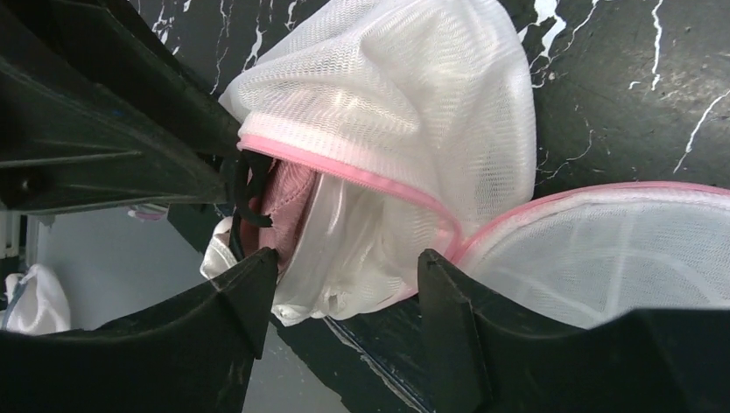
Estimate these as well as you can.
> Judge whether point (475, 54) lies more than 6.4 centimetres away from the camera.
Yes.
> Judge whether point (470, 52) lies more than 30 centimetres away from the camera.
No.
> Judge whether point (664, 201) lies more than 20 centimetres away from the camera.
No.
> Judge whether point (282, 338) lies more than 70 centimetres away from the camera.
No.
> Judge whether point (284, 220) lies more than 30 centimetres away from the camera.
No.
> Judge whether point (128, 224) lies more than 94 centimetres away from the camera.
No.
